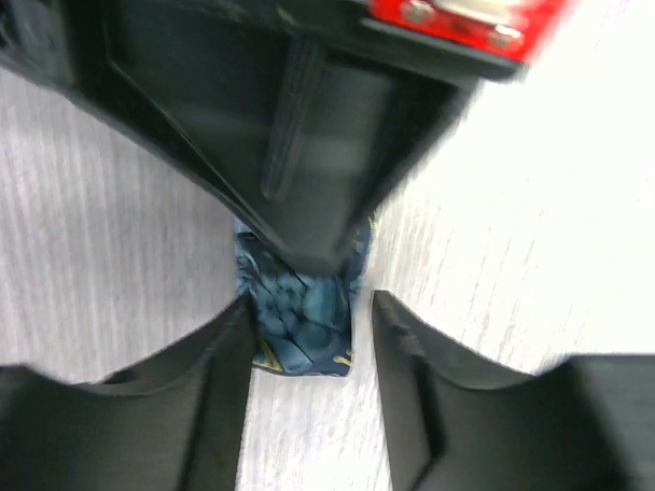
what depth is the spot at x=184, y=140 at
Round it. 3 in.
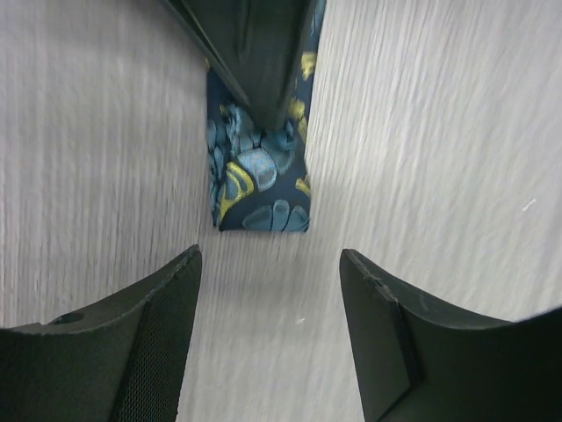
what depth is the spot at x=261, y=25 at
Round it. 5 in.
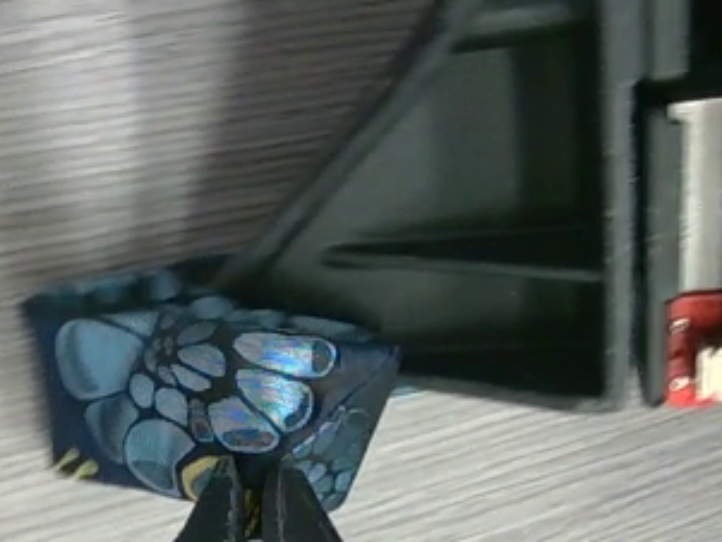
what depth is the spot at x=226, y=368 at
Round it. 6 in.
